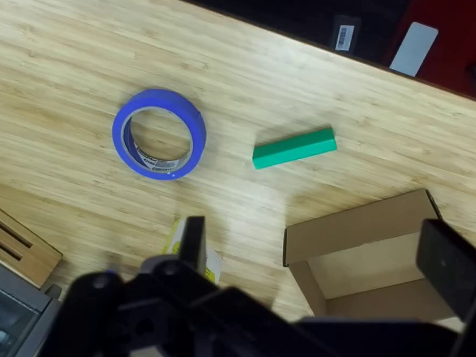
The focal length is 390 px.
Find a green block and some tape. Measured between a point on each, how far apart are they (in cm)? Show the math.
Green block: pixel (314, 143), depth ~ 41.5 cm
Tape: pixel (154, 99), depth ~ 41.1 cm
Offset across the image ~ 17.4 cm
Depth offset = 41.5 - 41.1 = 0.4 cm
Straight-line distance = sqrt(offset across the image**2 + depth offset**2) = sqrt(17.4**2 + 0.4**2) = 17.4 cm
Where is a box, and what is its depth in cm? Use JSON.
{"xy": [373, 231], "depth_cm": 42.6}
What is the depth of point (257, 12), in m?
1.13
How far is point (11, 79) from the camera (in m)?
0.44
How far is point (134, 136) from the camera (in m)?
0.47
